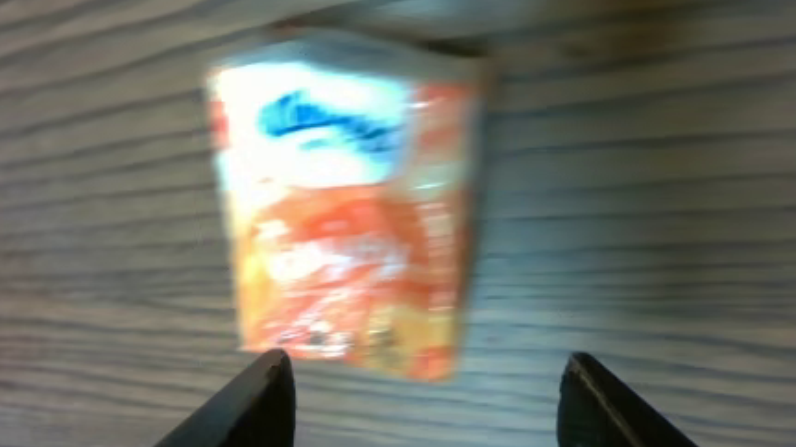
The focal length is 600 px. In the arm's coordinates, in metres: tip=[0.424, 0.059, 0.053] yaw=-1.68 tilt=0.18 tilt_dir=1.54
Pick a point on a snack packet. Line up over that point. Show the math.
Snack packet: at (344, 109)
Spot straight below the gripper: (450, 271)
Offset right in the image ≈ -0.020 m
Offset up in the image ≈ 0.034 m
Image right, in the arm's axes = (cos(yaw), sin(yaw)) = (cos(-1.68), sin(-1.68)) = (-0.109, -0.994)
Image up, in the arm's axes = (-sin(yaw), cos(yaw)) = (0.994, -0.109)
Move = offset right × image right + offset up × image up = -0.020 × (-0.109, -0.994) + 0.034 × (0.994, -0.109) = (0.036, 0.016) m
Goal = tip + move = (0.424, 0.059) + (0.036, 0.016) = (0.460, 0.075) m
Distance to move = √(0.036² + 0.016²) = 0.039 m
Already lined up (within 0.02 m)? 0.039 ≥ 0.02, so no
